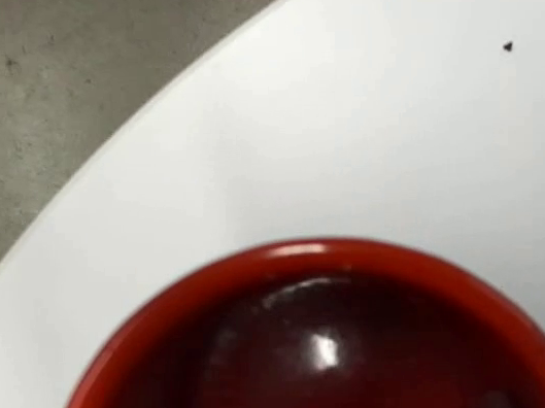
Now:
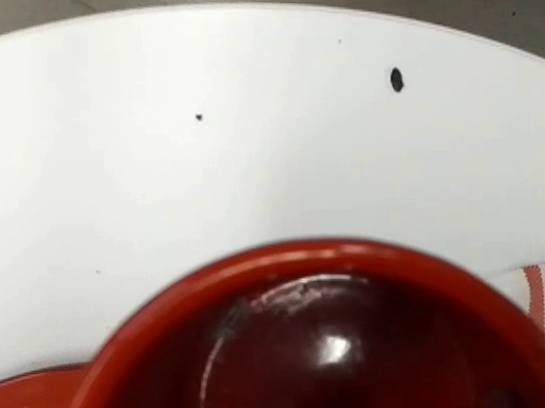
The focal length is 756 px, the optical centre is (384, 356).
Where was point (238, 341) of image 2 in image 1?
moved
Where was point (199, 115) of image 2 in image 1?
[498, 39]
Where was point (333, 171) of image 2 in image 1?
out of view
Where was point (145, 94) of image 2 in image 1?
[419, 40]
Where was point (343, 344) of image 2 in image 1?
moved
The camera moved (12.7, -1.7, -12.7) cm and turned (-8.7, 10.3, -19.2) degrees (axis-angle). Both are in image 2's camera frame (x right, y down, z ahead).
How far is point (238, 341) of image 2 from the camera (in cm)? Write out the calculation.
Match in image 1: it moved, so can't triangulate
Depth ≈ 18.1 cm
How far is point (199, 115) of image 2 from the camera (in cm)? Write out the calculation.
Match in image 1: (498, 39)
Lens distortion: small
Without the rotation = (498, 39) rotated by (8.7, -10.3, 19.2) degrees = (489, -58)
Parallax in x = 489 − 199 = 290 px
Pixels from centre = 489 − 384 = 105 px
Depth = (focal length × move right − pixels from centre × move ahead) ÷ parallax = (756 × 12.7 − 105 × (-12.7)) ÷ 290 = (9601.2 − (-1333.5)) ÷ 290 = 10934.7 ÷ 290 = 37.7 cm
